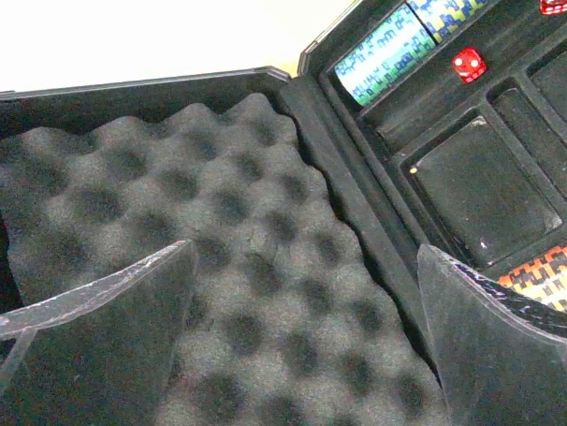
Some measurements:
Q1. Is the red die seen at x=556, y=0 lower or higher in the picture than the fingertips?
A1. higher

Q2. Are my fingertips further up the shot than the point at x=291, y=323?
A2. yes

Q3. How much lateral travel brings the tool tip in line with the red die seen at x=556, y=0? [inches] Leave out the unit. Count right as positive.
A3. +6.0

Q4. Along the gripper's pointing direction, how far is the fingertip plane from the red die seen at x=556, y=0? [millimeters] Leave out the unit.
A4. 180

